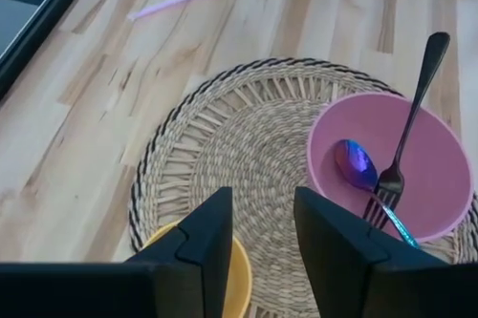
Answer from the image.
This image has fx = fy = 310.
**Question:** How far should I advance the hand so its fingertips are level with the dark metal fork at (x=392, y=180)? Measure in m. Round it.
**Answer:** 0.19 metres

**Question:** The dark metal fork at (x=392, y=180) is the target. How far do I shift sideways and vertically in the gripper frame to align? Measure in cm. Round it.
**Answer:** 15 centimetres right, 8 centimetres down

